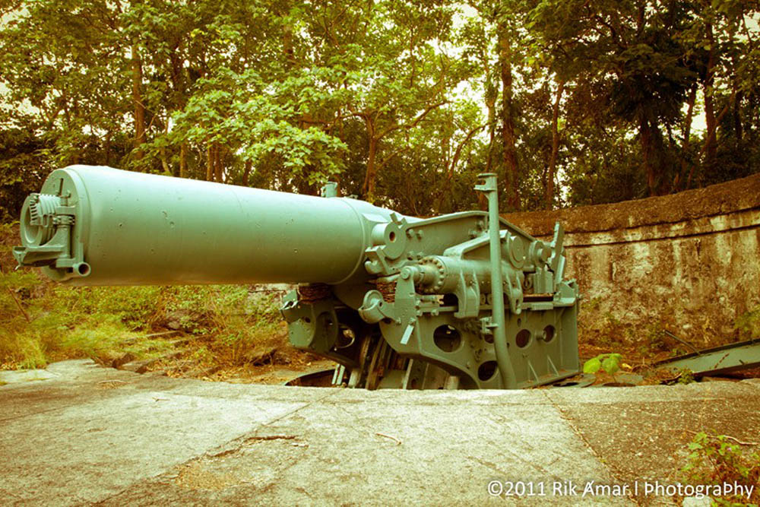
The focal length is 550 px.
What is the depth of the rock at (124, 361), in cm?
494.7
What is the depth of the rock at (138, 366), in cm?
491.4
